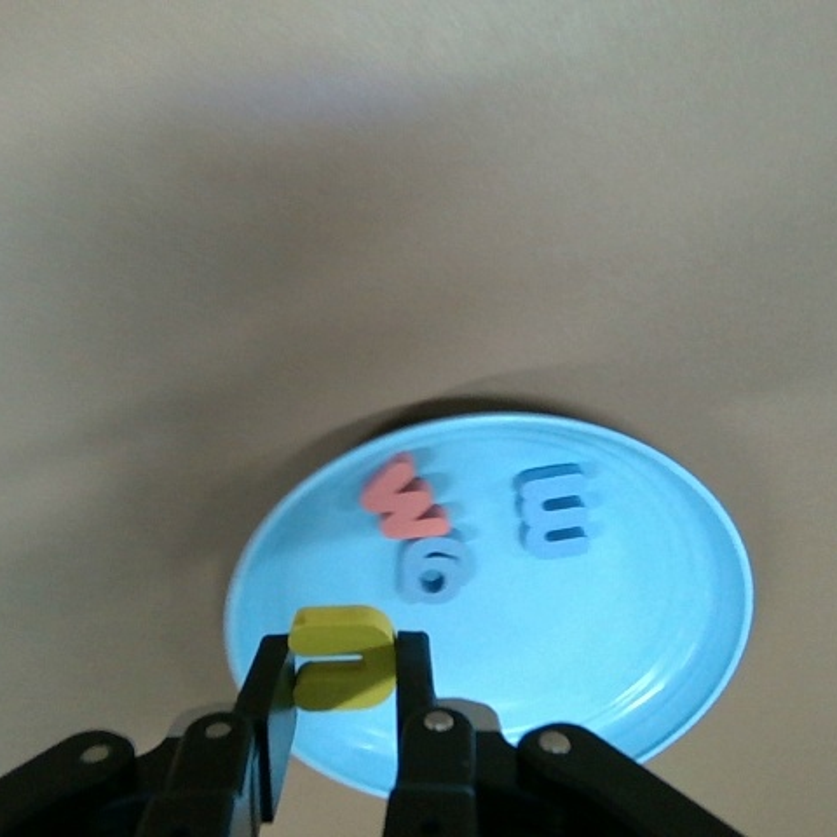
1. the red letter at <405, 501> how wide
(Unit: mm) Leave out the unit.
22
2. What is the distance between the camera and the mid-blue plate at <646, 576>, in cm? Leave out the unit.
26.5
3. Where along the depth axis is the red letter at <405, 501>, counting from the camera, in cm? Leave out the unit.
24.3
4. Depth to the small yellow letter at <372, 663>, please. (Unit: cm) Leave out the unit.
14.4
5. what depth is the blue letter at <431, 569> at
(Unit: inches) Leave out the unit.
10.4
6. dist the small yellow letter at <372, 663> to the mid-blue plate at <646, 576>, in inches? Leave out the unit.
6.3
